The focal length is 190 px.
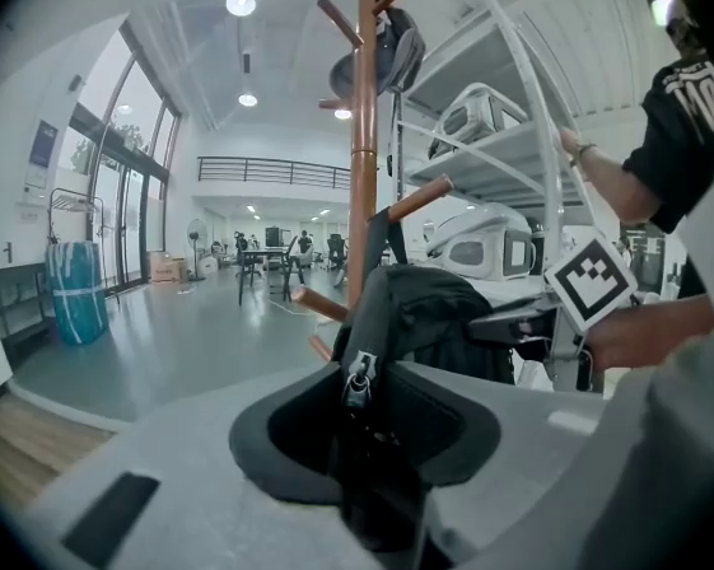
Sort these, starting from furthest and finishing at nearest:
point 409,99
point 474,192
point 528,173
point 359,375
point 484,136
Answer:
point 474,192 → point 409,99 → point 528,173 → point 484,136 → point 359,375

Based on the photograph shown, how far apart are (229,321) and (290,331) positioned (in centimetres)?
83.3

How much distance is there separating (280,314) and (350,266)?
227.2cm

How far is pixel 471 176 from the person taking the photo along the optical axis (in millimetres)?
663

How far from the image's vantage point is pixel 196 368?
1230 millimetres

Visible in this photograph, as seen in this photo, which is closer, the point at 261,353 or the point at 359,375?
the point at 359,375

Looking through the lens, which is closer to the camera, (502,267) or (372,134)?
(372,134)

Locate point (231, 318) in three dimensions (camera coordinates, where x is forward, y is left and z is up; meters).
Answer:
(2.096, 1.521, -0.426)

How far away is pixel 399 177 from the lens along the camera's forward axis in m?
0.731

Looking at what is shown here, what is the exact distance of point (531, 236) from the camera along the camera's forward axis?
1.818ft

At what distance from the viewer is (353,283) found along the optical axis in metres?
0.219

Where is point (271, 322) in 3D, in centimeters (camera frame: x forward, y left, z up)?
(206.1, 95.7, -43.0)

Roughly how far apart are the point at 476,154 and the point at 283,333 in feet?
6.492

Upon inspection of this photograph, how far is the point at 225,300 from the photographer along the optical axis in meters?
2.641

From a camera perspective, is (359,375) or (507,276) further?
(507,276)

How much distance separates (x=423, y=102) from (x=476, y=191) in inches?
21.49

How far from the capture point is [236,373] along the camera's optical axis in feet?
4.116

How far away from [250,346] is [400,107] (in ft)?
6.684

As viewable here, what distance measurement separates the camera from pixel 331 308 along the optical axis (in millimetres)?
190

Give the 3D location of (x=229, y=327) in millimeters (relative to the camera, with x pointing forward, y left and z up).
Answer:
(1897, 1398, -487)

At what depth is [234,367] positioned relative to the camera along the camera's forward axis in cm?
132.2

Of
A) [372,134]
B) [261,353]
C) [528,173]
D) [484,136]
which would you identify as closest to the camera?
[372,134]

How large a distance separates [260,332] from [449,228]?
1.926 meters
